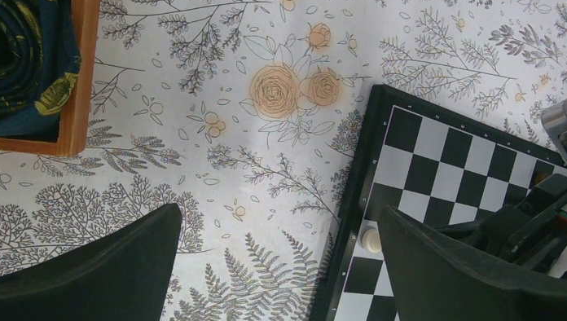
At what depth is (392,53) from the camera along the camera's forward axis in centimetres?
29.5

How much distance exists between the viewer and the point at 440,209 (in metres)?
0.314

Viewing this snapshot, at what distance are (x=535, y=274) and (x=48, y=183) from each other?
24.6 centimetres

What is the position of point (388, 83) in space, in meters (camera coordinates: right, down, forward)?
(0.090, -0.065, 0.297)

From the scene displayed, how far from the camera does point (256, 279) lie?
27.5 centimetres

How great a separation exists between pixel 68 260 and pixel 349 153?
0.236m

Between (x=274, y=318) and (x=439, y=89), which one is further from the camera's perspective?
(x=439, y=89)

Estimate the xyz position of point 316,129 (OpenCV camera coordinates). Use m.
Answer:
(0.026, -0.025, 0.278)

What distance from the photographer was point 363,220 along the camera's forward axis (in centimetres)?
28.5

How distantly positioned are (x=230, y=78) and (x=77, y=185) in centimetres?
12.2

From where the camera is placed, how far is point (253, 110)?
10.15 inches

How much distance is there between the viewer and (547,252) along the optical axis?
145 mm

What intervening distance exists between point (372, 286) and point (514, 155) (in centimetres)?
19.5

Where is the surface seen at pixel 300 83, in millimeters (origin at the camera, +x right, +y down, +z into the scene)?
(13, -58, 268)

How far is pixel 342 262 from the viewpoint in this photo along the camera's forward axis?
0.283 m

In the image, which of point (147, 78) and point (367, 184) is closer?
point (147, 78)

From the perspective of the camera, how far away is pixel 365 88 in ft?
0.949

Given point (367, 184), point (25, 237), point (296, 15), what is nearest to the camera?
point (25, 237)

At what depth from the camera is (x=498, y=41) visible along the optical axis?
1.104 feet

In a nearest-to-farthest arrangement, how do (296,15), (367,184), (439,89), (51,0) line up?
1. (51,0)
2. (296,15)
3. (367,184)
4. (439,89)

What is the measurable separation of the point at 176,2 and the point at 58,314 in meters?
0.212

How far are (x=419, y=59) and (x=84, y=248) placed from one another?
0.295 metres

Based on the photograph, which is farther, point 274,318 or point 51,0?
point 274,318
